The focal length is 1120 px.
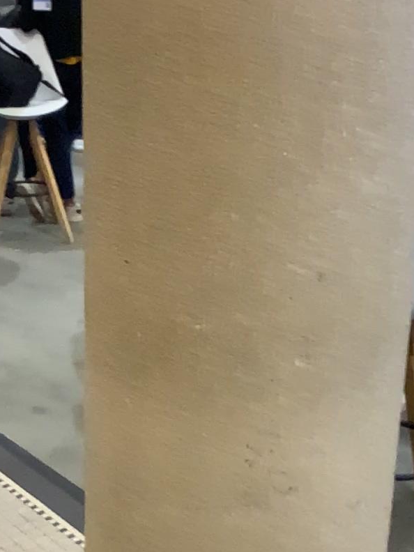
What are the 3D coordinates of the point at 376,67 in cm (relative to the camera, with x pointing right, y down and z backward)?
(23, -28, -157)

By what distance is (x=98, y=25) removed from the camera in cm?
162

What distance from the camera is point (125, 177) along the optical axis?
1638 millimetres

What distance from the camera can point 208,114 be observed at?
60.9 inches

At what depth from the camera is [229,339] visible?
5.36ft

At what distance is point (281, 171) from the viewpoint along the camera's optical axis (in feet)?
5.13

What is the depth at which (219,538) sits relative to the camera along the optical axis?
172cm

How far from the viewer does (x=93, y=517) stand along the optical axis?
184 centimetres

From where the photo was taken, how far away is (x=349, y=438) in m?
1.73

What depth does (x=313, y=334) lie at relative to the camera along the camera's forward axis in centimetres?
165
